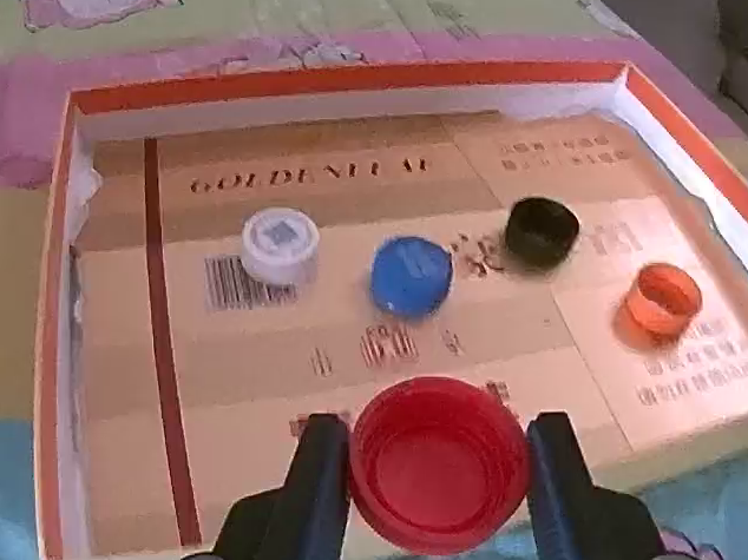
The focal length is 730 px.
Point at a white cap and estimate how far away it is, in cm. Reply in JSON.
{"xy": [275, 239], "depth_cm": 26.2}
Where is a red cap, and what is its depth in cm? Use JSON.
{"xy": [439, 458], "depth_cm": 12.0}
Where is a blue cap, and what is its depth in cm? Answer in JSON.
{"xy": [413, 267], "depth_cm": 26.4}
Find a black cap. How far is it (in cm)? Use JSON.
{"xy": [544, 229], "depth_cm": 29.6}
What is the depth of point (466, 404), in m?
0.121
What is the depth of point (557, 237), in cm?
29.4
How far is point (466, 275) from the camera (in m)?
0.285
